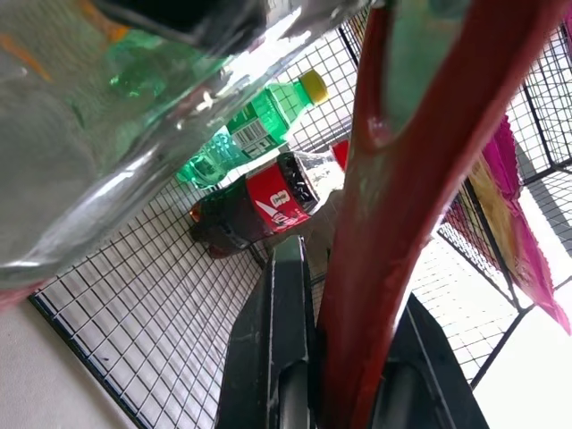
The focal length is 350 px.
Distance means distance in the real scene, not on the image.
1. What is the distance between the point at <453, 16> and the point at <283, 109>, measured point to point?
roughly 27.5 cm
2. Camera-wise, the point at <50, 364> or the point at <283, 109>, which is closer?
the point at <50, 364>
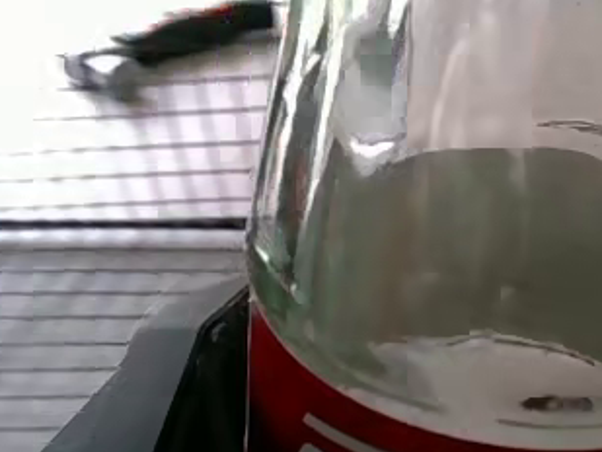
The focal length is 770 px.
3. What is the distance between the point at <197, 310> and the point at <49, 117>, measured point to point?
roughly 37.7 cm
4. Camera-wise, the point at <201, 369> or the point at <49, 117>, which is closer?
the point at <201, 369>
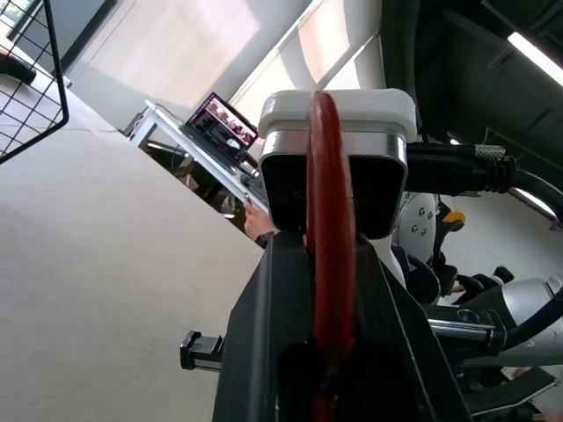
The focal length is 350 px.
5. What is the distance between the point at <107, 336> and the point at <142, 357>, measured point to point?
roughly 2.4 cm
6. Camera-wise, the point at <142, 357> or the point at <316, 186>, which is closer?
the point at <316, 186>
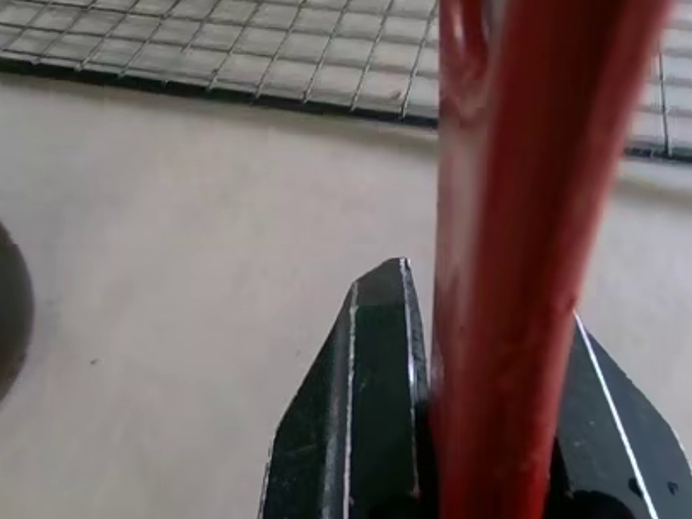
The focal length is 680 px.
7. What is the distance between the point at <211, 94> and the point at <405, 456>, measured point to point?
roughly 13.9 cm
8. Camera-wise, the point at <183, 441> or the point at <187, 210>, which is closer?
the point at <183, 441>
